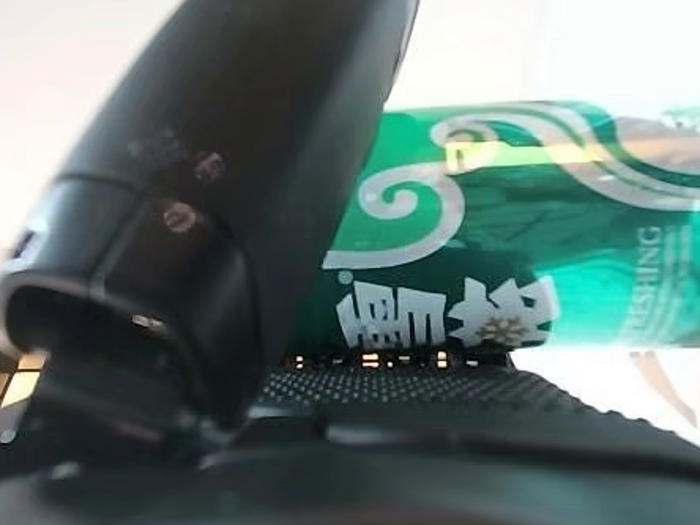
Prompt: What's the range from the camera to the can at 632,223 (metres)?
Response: That's 0.08 m.

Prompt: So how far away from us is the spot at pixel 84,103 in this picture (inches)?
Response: Somewhere near 13 in.

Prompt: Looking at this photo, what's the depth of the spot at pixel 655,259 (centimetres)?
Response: That's 9 cm.

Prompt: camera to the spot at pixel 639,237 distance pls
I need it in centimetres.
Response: About 8 cm from the camera.

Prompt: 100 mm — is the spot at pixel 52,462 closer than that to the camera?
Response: Yes.

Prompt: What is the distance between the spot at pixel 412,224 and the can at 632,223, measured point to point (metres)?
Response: 0.04 m

